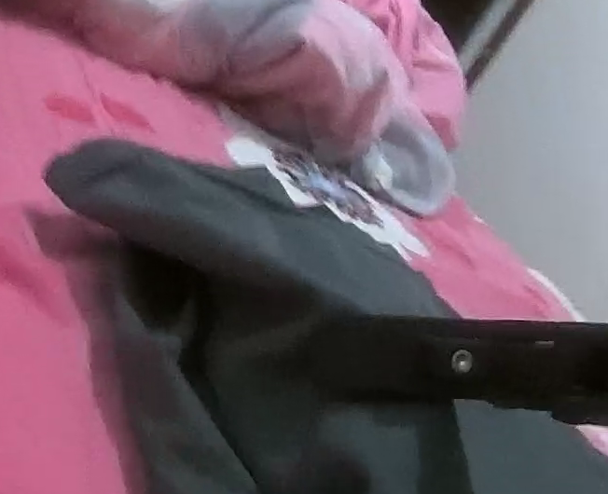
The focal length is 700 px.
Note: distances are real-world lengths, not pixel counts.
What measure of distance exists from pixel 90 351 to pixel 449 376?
0.375ft

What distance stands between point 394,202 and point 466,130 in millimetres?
1661

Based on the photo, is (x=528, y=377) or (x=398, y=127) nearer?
(x=528, y=377)

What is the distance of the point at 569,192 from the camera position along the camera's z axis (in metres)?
1.969

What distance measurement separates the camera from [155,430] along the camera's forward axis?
0.179 metres

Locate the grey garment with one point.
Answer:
(271, 322)

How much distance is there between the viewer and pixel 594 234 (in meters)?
1.871

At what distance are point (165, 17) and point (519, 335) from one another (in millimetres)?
574

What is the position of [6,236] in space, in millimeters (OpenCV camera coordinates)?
(-102, -7, 228)

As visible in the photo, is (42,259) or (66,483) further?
(42,259)

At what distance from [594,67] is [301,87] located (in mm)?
1666

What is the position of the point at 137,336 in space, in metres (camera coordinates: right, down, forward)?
(-0.049, 0.026, 0.204)

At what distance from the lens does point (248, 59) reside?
641 millimetres

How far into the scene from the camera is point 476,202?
7.316 feet

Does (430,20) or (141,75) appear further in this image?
(430,20)

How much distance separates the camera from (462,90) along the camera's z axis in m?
1.259

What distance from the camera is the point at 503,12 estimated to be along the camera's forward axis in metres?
2.398

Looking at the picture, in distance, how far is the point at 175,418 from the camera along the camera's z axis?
0.175 meters
